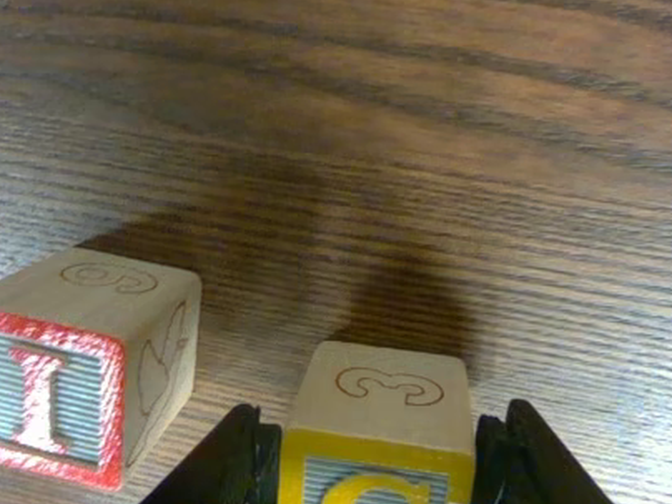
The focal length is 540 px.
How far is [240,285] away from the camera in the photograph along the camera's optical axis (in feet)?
0.362

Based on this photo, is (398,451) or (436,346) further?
(436,346)

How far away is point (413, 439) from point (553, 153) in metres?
0.054

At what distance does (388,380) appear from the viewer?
96 mm

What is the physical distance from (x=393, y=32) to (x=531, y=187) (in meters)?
0.036

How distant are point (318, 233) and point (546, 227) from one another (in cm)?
4.2

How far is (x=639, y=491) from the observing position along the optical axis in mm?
110

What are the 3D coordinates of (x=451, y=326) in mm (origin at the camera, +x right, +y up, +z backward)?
(23, -15, -106)

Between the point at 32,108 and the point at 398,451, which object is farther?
the point at 32,108

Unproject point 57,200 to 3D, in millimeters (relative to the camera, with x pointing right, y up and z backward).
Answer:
(-57, 11, -111)

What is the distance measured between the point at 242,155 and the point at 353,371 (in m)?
0.045

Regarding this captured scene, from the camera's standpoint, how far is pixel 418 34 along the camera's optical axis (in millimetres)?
91

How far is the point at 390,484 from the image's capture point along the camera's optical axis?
3.19 inches

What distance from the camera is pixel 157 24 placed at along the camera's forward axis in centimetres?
9.7

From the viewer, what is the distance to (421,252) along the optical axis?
102 millimetres

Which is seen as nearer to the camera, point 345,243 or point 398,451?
point 398,451

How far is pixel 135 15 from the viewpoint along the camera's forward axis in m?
0.098

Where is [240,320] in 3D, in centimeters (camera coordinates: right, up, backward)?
(-2.0, -1.4, -11.3)

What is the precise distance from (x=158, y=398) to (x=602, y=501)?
0.074 m

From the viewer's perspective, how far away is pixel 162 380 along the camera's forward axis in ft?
0.330

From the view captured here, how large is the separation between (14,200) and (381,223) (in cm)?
7.7
